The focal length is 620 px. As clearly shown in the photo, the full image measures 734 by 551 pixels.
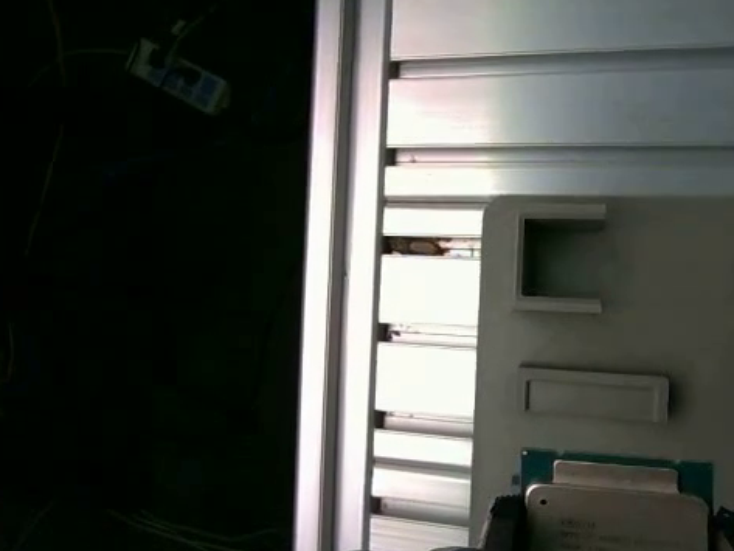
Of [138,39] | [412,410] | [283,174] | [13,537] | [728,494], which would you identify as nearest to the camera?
[728,494]

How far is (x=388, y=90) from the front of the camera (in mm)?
284

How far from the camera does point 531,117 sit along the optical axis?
10.39 inches

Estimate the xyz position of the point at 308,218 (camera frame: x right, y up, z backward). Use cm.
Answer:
(-2.7, 2.7, -29.1)

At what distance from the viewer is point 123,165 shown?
1271 millimetres

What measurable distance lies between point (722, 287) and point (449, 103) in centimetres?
13.7

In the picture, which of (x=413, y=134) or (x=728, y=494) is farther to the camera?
(x=413, y=134)

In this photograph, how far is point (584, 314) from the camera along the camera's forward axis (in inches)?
9.76

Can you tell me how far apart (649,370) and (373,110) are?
0.164m

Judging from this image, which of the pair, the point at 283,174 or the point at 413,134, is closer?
the point at 413,134

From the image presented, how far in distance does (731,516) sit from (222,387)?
1.130m

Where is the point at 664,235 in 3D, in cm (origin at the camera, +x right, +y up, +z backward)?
(11.9, 1.6, -24.0)

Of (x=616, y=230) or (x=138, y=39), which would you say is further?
(x=138, y=39)

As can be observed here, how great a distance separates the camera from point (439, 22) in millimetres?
278

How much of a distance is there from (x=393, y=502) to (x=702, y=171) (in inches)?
7.67

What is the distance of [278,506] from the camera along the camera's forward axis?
1.174m

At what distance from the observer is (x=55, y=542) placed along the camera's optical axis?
1321 millimetres

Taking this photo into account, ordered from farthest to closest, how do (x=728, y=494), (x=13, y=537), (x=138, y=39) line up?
(x=13, y=537)
(x=138, y=39)
(x=728, y=494)

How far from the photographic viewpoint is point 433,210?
0.276 meters

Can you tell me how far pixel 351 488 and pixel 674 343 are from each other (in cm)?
15.4

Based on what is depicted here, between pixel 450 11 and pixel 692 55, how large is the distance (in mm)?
104

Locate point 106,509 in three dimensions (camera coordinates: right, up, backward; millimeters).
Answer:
(-543, -489, -1284)

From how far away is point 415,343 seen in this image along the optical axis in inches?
10.93
